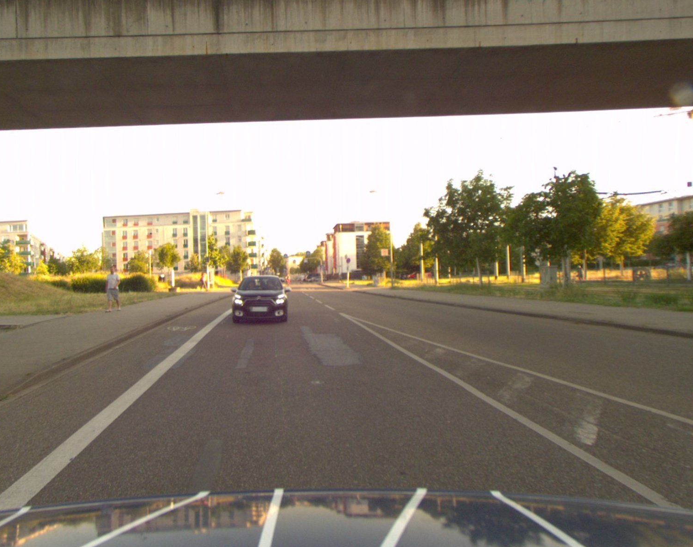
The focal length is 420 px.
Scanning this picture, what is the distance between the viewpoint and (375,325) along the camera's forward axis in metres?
12.9

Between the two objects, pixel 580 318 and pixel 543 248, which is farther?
pixel 543 248

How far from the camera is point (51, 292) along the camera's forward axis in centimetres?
2618

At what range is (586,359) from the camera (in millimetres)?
8504

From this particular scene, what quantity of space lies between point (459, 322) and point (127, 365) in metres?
10.2

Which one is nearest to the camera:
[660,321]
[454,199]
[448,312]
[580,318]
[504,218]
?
[660,321]

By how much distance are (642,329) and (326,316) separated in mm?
8940

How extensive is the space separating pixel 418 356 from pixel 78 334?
8.36m

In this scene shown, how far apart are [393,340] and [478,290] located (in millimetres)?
19773

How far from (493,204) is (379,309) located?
1327 centimetres

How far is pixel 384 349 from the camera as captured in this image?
9006mm

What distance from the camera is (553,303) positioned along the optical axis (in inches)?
761

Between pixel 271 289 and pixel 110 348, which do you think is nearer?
pixel 110 348

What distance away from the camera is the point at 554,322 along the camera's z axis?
14375 millimetres

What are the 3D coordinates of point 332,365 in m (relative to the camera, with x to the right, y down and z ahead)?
(-0.31, 1.64, 7.53)

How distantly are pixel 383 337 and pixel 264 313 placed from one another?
356cm

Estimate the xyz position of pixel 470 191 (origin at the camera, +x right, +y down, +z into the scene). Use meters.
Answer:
(7.51, -5.14, 28.46)

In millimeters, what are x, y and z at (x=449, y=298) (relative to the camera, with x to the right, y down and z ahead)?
(5345, 1339, 24138)

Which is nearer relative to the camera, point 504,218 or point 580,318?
point 580,318

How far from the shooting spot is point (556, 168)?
2649 cm

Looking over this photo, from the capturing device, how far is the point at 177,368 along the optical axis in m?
7.05

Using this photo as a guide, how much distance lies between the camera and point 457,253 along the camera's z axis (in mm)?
33197

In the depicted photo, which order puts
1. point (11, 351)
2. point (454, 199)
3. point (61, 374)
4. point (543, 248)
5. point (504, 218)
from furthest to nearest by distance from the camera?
point (454, 199), point (504, 218), point (543, 248), point (11, 351), point (61, 374)
